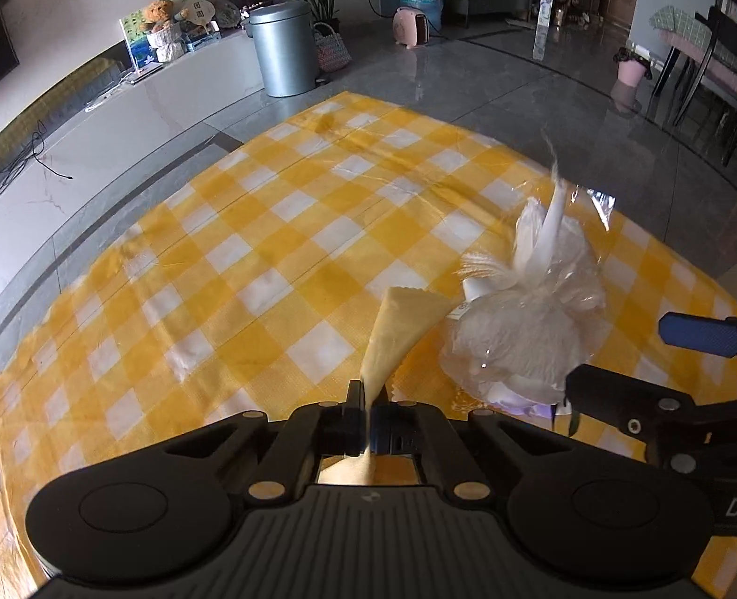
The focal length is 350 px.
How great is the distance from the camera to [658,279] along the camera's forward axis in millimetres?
203

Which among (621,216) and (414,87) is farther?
(414,87)

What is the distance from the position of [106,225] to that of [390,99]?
1119mm

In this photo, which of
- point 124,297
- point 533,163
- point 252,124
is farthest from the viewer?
point 252,124

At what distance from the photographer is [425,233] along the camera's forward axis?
22.9 cm

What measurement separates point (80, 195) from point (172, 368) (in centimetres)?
135.0

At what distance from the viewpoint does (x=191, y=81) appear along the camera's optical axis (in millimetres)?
1067

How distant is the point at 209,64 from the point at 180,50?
6.16 inches

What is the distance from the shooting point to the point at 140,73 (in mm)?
963

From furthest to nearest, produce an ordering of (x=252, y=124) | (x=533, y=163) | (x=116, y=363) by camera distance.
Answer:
(x=252, y=124) > (x=533, y=163) > (x=116, y=363)

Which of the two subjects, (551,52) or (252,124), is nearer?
(252,124)

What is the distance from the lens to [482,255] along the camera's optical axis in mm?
218

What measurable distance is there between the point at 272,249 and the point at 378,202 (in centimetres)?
8.3

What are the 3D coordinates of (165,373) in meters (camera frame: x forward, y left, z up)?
(0.184, 0.124, -0.044)

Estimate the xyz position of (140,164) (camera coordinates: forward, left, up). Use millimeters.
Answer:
(1087, 898, 539)

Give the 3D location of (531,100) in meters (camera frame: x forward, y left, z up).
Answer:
(1.184, -0.687, 0.847)

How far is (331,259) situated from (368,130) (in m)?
0.16

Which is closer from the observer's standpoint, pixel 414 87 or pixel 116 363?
pixel 116 363

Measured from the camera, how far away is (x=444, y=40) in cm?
163.8

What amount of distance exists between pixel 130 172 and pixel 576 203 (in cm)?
143.6

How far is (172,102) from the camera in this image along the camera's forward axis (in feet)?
3.49

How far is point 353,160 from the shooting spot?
27.9cm

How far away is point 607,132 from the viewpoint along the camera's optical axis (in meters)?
1.08
